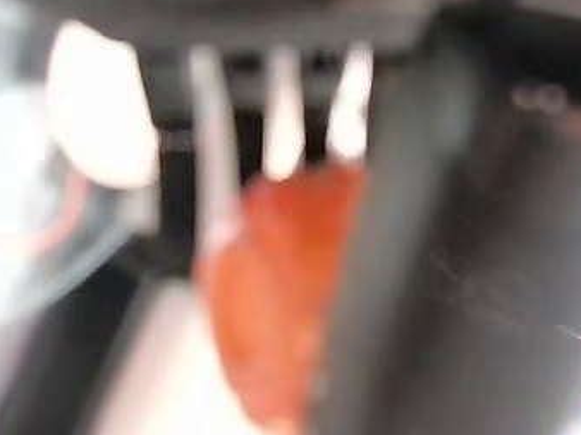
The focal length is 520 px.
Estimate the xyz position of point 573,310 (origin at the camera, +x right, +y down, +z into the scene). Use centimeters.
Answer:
(3.4, 1.1, 6.2)

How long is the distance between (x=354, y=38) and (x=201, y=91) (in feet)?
0.171

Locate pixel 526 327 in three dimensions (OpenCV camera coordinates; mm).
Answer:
(29, 14, 65)

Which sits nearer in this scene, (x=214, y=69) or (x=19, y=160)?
(x=214, y=69)

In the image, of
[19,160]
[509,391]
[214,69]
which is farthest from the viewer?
[19,160]

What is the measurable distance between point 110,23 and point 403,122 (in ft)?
0.129

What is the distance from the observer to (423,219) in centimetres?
6.2

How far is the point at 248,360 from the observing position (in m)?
0.141

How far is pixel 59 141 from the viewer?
0.443 metres

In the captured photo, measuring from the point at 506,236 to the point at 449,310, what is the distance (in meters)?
0.014

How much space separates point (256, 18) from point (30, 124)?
410 millimetres

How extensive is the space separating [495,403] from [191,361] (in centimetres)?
82.5

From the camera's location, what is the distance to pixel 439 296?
2.63 inches

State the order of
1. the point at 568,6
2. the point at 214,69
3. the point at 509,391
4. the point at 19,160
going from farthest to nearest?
the point at 19,160
the point at 214,69
the point at 509,391
the point at 568,6

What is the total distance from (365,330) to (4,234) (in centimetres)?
43.1

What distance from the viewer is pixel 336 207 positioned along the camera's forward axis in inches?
5.16

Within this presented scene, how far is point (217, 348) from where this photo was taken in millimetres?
150

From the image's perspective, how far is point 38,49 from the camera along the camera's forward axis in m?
0.402

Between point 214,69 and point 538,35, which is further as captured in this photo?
point 214,69

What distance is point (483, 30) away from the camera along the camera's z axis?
5.5 centimetres

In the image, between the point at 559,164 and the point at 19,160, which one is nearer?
the point at 559,164

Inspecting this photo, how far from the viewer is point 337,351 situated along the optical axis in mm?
82

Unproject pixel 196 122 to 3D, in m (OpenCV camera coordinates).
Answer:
(-0.020, -0.020, 0.111)
